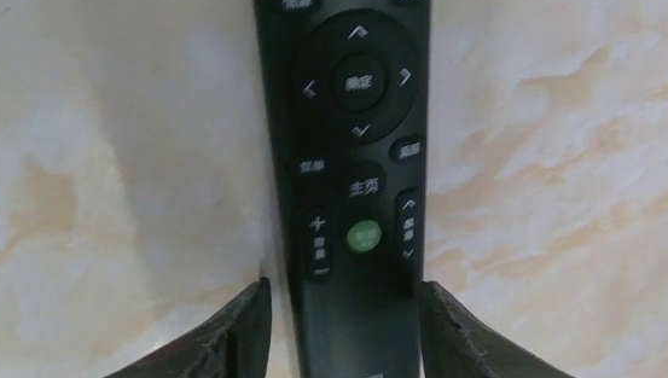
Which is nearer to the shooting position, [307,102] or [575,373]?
[307,102]

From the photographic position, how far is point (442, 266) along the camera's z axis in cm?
16.4

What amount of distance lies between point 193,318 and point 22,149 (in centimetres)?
6.3

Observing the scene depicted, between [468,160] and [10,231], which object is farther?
[468,160]

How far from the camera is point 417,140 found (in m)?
0.128

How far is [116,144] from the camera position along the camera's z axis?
0.409 feet

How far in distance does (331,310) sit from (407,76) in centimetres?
6.5

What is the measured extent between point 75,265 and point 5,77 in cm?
4.8

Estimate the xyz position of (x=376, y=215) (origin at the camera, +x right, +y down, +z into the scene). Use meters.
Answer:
(0.011, 0.007, 0.133)

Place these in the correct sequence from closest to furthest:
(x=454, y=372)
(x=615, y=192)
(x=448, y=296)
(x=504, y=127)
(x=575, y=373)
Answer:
1. (x=454, y=372)
2. (x=448, y=296)
3. (x=504, y=127)
4. (x=615, y=192)
5. (x=575, y=373)

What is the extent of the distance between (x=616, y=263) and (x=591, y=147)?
0.053 meters

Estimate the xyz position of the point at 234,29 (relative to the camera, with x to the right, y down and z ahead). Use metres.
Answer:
(-0.022, -0.035, 0.120)

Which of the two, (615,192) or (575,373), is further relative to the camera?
(575,373)

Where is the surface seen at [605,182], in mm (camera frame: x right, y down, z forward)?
(88, -2, 165)

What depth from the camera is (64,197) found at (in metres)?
0.127

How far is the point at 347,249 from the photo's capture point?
0.135m

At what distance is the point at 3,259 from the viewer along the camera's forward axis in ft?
0.427

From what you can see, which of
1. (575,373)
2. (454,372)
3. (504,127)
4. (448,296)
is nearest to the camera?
(454,372)

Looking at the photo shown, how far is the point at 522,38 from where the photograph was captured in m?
0.137

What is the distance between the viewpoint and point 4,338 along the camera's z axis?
139 millimetres

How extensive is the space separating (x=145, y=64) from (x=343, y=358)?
0.310 feet

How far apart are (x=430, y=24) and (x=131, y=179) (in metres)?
0.079

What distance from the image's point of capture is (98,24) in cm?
11.3
